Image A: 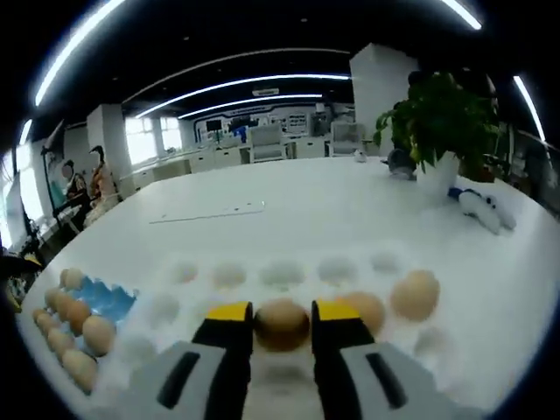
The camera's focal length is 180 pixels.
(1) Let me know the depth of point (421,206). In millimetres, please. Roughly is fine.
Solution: 320 mm.
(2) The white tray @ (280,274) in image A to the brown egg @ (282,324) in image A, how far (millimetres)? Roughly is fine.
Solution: 71 mm.
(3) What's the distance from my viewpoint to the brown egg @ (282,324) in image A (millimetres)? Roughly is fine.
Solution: 92 mm.
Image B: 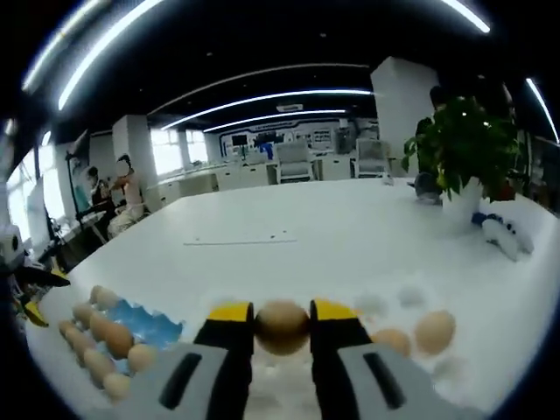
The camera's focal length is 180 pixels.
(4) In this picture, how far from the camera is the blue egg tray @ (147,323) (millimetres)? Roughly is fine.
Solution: 161 mm.
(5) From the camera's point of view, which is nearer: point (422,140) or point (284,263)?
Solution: Point (284,263).
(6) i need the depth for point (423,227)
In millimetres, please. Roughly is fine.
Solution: 345 mm.
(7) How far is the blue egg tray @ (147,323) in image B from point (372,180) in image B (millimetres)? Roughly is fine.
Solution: 962 mm.
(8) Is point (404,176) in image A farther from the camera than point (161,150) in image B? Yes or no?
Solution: No.
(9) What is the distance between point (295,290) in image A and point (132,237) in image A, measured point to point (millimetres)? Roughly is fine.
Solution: 397 mm.
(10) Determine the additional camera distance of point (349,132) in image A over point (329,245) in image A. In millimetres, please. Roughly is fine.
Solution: 2110 mm.
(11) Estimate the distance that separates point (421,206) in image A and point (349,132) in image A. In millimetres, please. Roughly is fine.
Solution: 2460 mm.
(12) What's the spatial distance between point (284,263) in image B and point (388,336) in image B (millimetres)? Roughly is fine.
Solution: 223 mm.
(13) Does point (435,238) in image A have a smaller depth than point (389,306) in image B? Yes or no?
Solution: No.
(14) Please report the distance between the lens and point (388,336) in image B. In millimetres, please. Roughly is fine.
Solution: 105 mm.
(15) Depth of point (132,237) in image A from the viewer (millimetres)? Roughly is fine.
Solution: 318 mm.
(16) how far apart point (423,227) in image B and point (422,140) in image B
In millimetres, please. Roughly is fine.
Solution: 262 mm.
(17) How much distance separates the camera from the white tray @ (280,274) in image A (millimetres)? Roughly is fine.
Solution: 163 mm.
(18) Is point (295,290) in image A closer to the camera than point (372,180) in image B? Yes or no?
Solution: Yes.
